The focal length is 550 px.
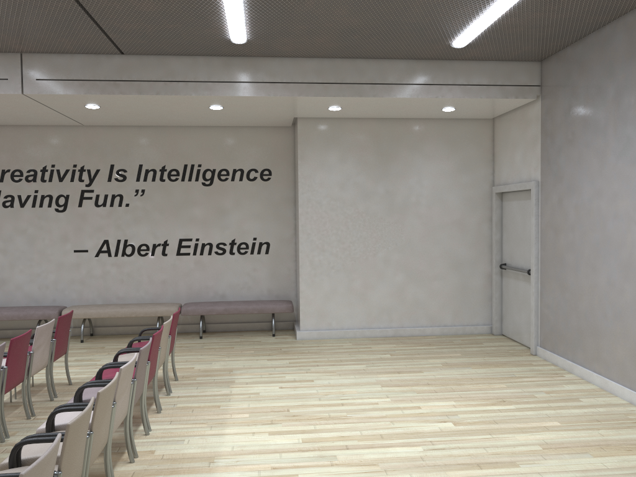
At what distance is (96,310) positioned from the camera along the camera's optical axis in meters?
8.74

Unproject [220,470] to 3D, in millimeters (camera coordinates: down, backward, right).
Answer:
(1785, -4248, -750)

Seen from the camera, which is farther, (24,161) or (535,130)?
(24,161)

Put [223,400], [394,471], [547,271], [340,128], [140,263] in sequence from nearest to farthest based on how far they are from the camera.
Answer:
1. [394,471]
2. [223,400]
3. [547,271]
4. [340,128]
5. [140,263]

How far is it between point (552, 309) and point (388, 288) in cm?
257

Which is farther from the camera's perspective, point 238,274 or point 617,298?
point 238,274

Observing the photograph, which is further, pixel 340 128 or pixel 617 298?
pixel 340 128

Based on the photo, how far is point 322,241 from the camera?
28.8 ft

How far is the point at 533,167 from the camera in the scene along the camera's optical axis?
25.2 feet

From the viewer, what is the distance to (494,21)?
5.77m

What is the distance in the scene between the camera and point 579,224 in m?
6.57

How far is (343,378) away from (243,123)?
4601mm

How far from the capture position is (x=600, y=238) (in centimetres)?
616

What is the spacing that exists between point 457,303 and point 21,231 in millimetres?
7292

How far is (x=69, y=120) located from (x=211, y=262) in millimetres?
3168

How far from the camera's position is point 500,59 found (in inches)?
288

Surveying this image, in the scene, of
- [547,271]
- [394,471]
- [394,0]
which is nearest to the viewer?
[394,471]

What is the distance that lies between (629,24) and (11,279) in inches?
371

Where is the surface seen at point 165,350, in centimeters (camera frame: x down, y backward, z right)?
(118, -581, -161)

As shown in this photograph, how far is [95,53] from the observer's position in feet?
22.4

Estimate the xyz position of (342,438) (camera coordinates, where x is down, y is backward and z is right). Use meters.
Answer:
(1.75, -4.83, 0.22)

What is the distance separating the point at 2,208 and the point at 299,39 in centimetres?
596

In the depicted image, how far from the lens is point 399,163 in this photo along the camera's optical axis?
8.83 metres
